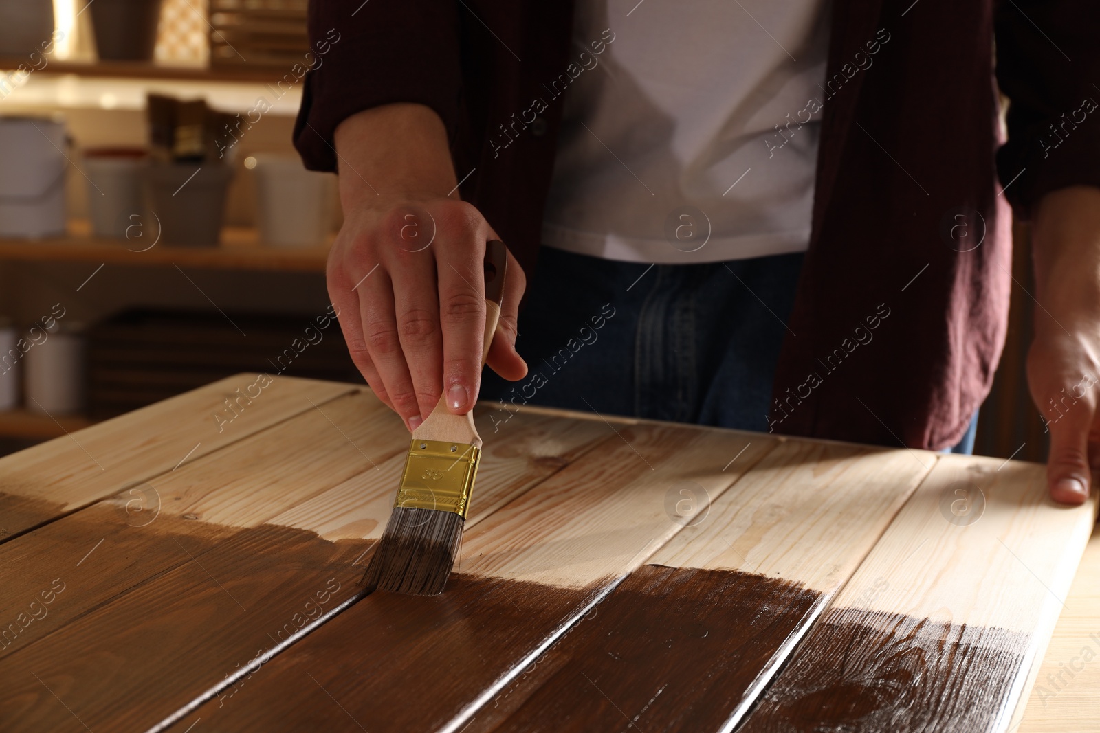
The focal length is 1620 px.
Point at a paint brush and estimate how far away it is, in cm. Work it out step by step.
Pixel: (436, 480)
Edges: (403, 593), (502, 243)
Size in pixels = sqrt((502 - 403)^2 + (593 - 243)^2) = 364 px
True size: about 23.2 cm
Distance = focal length * true size / size in pixels = 1620 * 23.2 / 364 = 103.3 cm
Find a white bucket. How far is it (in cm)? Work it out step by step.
Pixel: (293, 203)
Edges: (274, 154), (308, 246)
Size in pixels = sqrt((308 - 274)^2 + (246 - 154)^2) = 98 px
True size: about 13.7 cm
Distance = focal length * true size / size in pixels = 1620 * 13.7 / 98 = 226.5 cm
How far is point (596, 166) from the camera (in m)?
1.36
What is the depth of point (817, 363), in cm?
131.4
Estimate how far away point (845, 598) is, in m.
1.00
